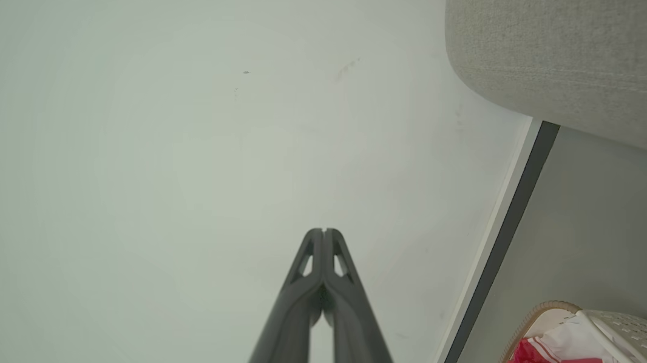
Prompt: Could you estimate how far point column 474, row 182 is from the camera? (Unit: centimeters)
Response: 60.5 cm

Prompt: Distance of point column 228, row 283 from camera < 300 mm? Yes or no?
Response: no

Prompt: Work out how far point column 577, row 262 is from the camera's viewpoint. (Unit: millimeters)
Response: 493 mm

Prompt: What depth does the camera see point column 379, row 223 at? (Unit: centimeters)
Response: 62.3 cm

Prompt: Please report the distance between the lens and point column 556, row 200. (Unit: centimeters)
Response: 55.8 cm

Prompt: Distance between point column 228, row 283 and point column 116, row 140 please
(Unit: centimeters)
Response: 36.3 cm

